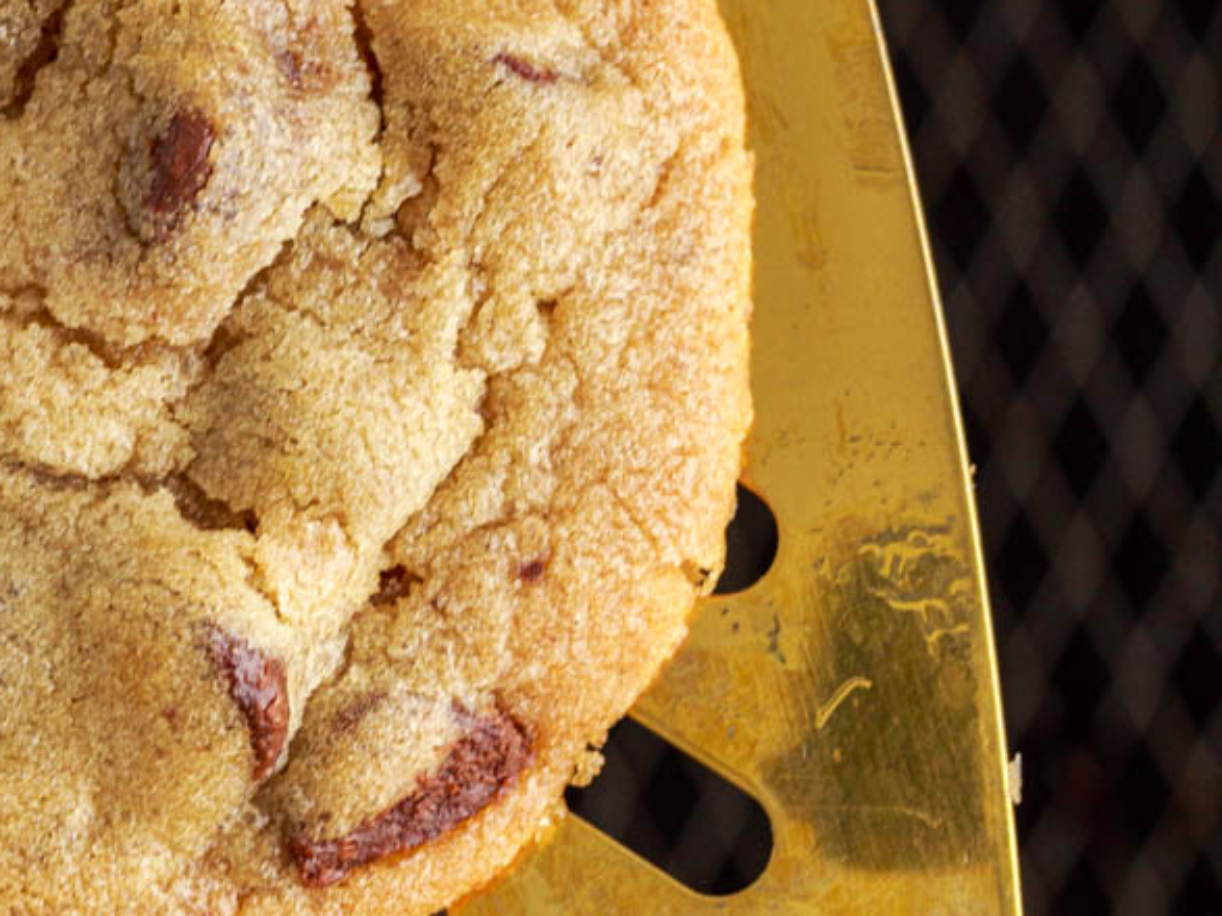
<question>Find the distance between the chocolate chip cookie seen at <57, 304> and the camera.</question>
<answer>0.190 metres</answer>
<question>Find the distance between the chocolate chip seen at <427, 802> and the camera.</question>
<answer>0.192 metres</answer>
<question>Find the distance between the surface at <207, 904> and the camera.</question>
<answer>0.193 metres</answer>
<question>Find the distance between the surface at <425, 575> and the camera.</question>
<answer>0.193 metres</answer>
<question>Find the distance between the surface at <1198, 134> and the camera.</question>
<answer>0.284 metres</answer>
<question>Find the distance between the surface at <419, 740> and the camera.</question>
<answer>0.192 metres</answer>
